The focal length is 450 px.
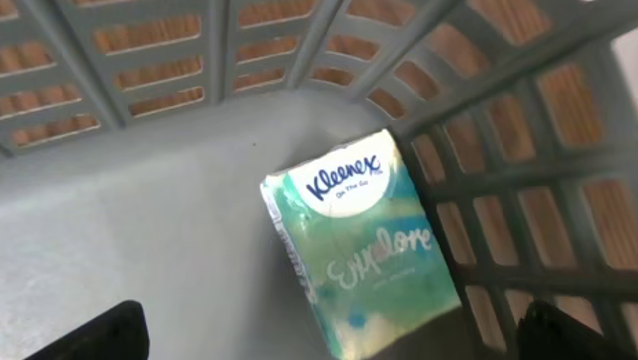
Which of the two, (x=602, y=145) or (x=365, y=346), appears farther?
(x=365, y=346)

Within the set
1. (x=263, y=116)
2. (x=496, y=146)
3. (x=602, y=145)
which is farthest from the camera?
(x=263, y=116)

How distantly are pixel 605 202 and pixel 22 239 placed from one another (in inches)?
6.96

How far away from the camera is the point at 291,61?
0.155 m

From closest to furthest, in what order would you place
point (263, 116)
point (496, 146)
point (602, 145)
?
1. point (602, 145)
2. point (496, 146)
3. point (263, 116)

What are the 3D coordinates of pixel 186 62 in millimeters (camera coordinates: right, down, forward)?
(-40, -36, 137)

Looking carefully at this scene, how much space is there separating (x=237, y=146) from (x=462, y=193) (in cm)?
8.7

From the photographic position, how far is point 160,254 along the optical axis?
161mm

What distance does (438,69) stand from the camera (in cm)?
14.6

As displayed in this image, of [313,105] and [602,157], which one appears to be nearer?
[602,157]

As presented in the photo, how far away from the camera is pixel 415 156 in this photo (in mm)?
186

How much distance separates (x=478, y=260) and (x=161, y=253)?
0.118 metres

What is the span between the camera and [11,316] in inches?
5.76

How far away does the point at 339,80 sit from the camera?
0.174 meters

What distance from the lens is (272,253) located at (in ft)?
0.564

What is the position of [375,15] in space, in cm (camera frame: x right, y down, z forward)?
(1.7, -4.9, 13.2)

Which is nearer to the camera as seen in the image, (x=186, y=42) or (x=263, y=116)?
(x=186, y=42)

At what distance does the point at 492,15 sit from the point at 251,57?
0.244ft

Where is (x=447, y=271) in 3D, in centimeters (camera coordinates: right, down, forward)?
(5.1, 3.6, 17.7)

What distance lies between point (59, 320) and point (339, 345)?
0.312 feet

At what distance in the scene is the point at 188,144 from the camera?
0.166 meters

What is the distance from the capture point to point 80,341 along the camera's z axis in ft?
0.255

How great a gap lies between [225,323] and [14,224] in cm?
7.8
